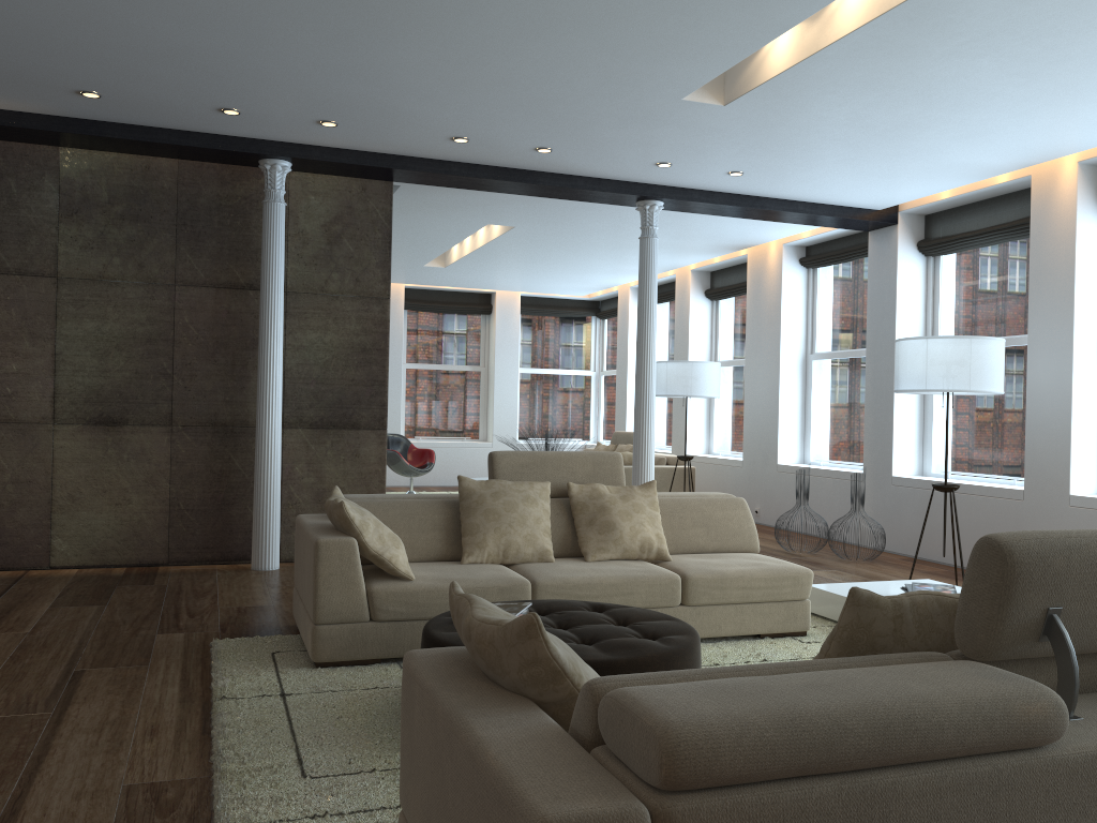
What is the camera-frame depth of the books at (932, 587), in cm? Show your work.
Edge pixels: (906, 584), (956, 588)
True size across the line of sight ~ 27.2 cm
Apparent size = sqrt((956 - 906)**2 + (588 - 584)**2) = 50 px
Focal length ~ 950 px
Depth = focal length * true size / apparent size = 950 * 27.2 / 50 = 516.8 cm
